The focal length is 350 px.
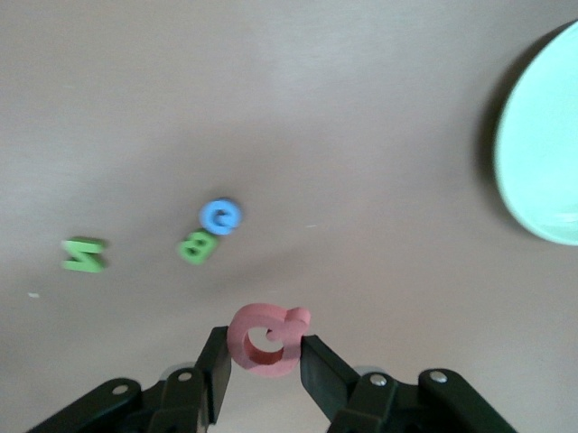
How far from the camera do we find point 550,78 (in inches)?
11.50

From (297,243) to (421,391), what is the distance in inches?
9.08

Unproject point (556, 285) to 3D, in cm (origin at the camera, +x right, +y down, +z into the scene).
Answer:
(27.7, 7.0, 36.1)

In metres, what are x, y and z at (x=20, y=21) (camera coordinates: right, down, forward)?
(-0.205, -0.149, 0.263)

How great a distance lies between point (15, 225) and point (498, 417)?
1.237 feet

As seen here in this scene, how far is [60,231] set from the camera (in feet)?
1.035

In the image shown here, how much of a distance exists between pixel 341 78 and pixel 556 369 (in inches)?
15.91

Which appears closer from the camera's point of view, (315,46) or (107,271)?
(315,46)

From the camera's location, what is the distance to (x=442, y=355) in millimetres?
382

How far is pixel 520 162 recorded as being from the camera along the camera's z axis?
0.313m

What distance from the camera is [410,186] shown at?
0.319m

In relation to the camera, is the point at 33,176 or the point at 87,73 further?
the point at 33,176

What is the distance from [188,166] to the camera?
0.303 metres

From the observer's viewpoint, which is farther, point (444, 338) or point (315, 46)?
point (444, 338)

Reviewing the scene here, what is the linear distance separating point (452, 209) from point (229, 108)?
22.3 cm

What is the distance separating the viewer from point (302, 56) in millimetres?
280

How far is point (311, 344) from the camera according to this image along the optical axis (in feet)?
0.457
